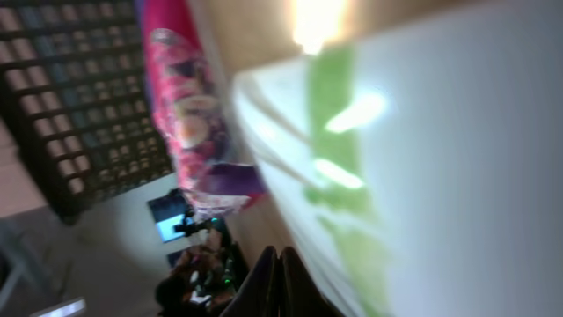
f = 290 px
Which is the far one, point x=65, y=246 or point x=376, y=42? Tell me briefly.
My answer is point x=65, y=246.
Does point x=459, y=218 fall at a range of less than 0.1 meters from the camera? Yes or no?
Yes.
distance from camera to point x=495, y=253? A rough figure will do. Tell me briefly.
Point x=495, y=253 sits about 0.06 meters away.
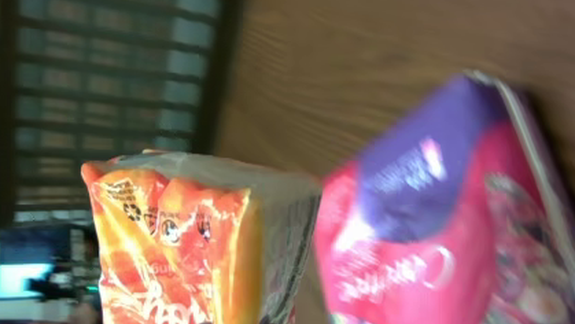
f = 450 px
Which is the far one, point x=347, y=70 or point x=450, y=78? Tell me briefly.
My answer is point x=347, y=70.
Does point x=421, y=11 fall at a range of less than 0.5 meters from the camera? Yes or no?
Yes.
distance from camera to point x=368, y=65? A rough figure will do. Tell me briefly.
Point x=368, y=65 sits about 0.33 meters away.
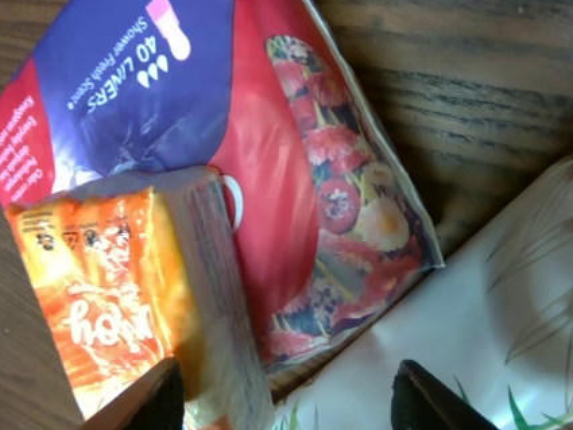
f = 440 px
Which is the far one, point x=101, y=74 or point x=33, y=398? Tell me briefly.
My answer is point x=33, y=398.
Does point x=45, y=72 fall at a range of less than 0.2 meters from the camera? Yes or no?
Yes.
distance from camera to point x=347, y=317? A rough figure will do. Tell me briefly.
Point x=347, y=317 sits about 0.10 meters away.
